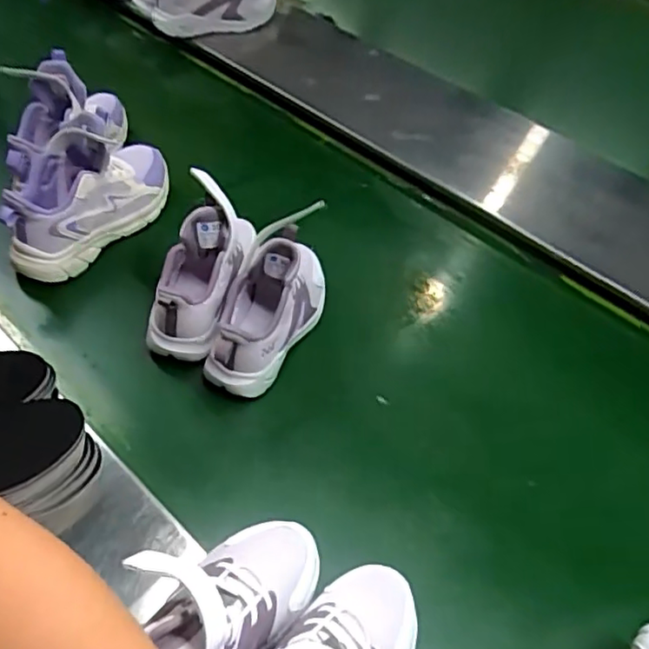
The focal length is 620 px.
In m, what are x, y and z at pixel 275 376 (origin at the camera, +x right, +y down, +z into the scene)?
(-0.052, 0.055, 0.633)

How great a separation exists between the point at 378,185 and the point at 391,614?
1.991ft

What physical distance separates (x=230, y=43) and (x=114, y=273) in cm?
52.1

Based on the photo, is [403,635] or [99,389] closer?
[403,635]

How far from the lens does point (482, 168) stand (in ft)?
2.912

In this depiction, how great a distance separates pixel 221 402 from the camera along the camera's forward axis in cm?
63.3

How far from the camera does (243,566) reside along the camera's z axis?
43.4 cm

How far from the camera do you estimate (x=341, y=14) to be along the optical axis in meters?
2.419

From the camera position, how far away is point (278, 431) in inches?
24.29

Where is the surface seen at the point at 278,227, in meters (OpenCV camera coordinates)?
(-0.048, -0.095, 0.622)

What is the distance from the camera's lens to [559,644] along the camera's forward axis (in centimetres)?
50.7

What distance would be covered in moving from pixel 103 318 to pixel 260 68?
0.506m

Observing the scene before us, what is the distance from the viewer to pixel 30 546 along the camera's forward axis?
0.260 meters

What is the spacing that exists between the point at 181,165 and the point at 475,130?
0.518 m

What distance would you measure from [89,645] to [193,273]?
0.484 meters

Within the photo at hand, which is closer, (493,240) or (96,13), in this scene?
(493,240)

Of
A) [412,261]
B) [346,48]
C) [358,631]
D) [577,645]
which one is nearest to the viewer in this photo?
[358,631]

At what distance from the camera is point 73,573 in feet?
0.863

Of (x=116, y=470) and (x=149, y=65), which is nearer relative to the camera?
(x=116, y=470)

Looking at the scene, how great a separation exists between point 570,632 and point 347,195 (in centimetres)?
59.3

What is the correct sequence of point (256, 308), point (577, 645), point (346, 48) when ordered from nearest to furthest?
point (577, 645) < point (256, 308) < point (346, 48)

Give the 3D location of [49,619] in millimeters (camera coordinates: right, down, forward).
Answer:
(-116, 124, 244)

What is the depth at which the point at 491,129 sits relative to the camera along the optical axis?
35.93 inches
